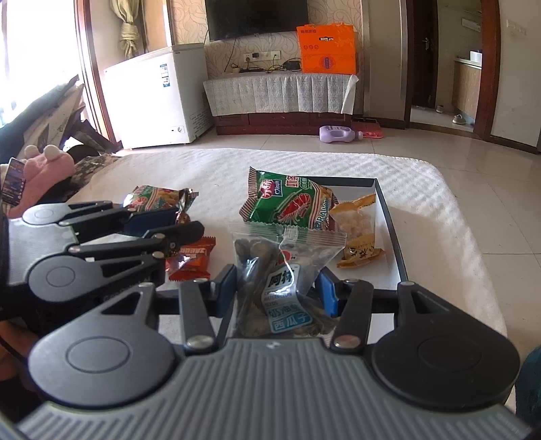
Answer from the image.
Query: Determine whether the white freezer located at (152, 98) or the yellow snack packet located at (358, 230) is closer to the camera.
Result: the yellow snack packet
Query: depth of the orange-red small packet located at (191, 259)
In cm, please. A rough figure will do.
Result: approximately 29 cm
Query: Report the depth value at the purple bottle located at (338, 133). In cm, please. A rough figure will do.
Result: approximately 171 cm
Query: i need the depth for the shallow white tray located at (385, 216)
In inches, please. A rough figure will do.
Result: approximately 12 in
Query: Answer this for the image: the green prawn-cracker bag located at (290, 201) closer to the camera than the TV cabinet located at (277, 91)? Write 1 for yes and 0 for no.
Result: 1
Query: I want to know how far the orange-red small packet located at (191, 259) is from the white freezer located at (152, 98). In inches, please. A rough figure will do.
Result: approximately 79 in
